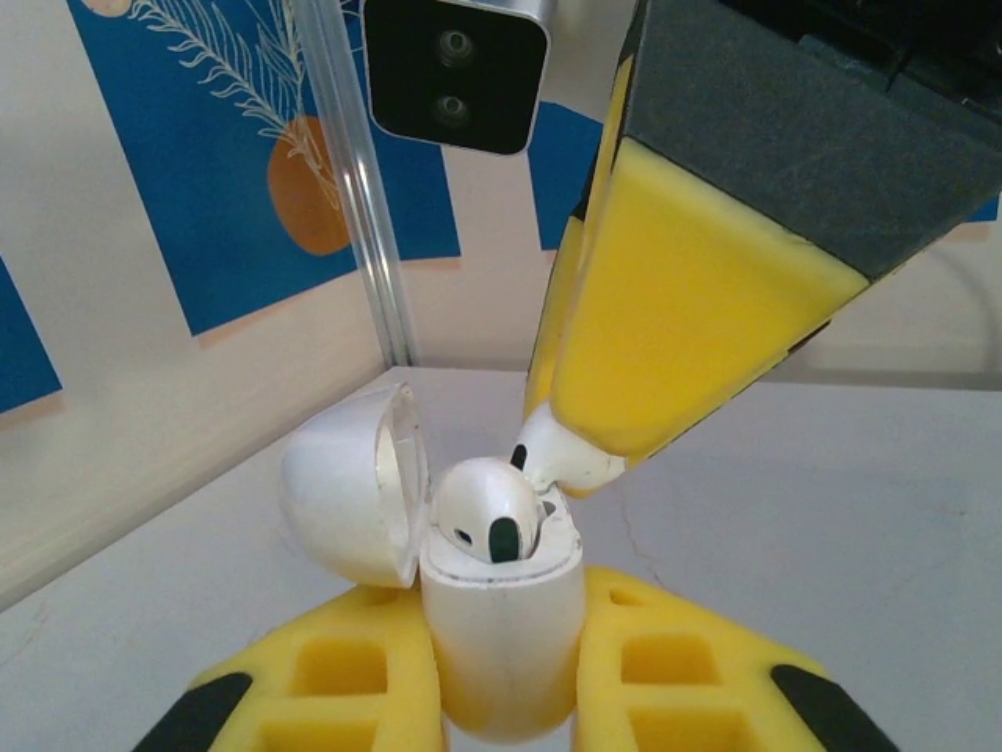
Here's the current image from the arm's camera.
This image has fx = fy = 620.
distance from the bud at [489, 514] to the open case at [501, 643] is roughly 14 millimeters
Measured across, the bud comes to 14 millimeters.
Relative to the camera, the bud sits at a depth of 71 millimeters.
